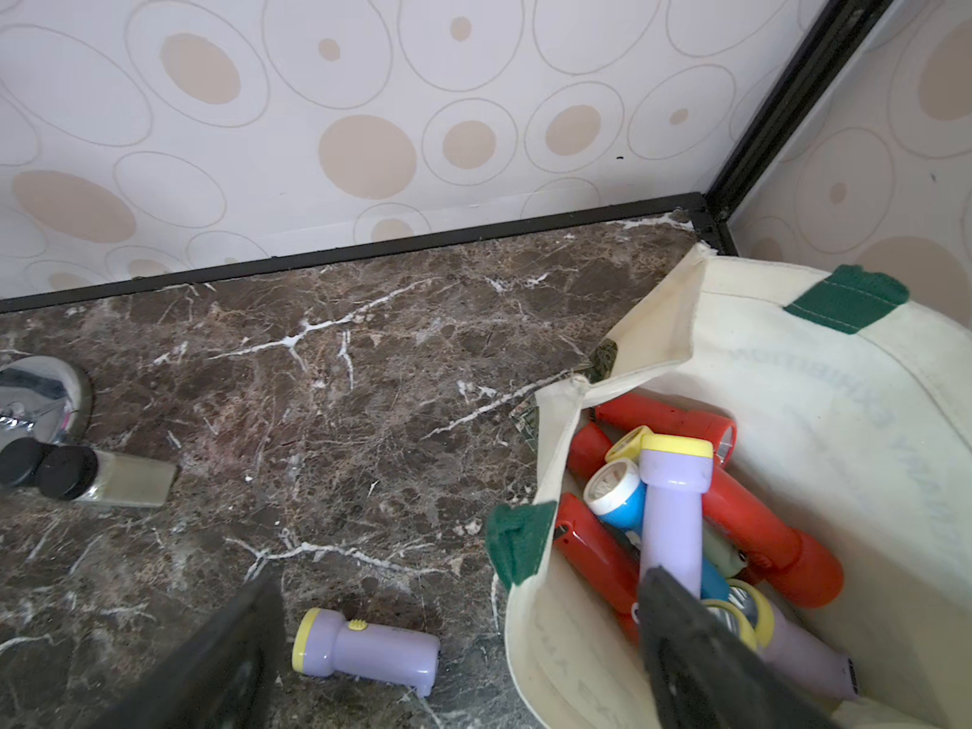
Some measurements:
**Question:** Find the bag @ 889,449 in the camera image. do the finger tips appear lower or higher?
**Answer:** The finger tips are lower in the camera image.

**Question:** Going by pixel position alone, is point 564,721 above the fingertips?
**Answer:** No.

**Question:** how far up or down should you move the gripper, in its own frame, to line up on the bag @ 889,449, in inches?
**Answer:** Go 2.4 in down.

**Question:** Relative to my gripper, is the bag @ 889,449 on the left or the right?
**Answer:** Right, no doubt.

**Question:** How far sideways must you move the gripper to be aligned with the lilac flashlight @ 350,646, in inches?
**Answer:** My estimate is 3.7 in left.

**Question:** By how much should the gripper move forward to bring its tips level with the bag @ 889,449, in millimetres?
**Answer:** About 131 mm along the axis.

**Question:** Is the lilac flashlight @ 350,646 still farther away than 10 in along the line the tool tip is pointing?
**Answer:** No

